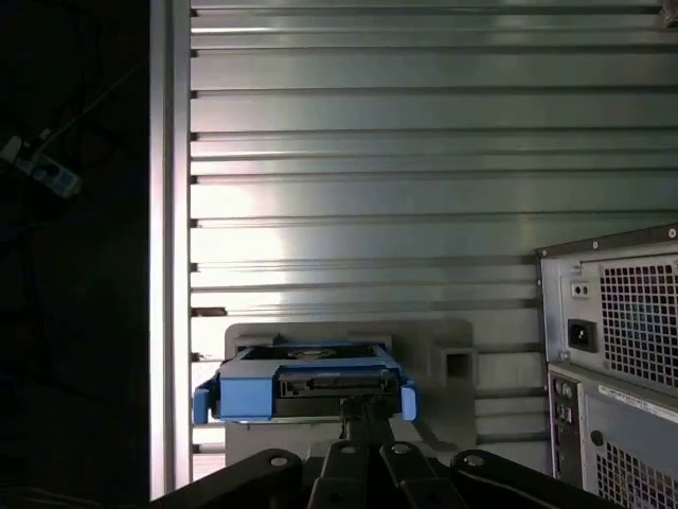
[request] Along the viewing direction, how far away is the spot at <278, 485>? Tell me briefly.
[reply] Around 10.2 cm.
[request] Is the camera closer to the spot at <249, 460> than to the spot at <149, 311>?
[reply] Yep
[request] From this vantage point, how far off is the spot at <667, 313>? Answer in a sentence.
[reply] It's roughly 24.6 cm from the lens.
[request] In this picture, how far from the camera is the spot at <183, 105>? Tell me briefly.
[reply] About 38.0 cm.
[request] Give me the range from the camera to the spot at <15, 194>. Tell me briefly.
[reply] 117.4 cm from the camera.
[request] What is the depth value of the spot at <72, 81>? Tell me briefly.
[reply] 121.2 cm.
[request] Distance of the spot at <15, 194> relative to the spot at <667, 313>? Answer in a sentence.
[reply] That's roughly 146.5 cm.
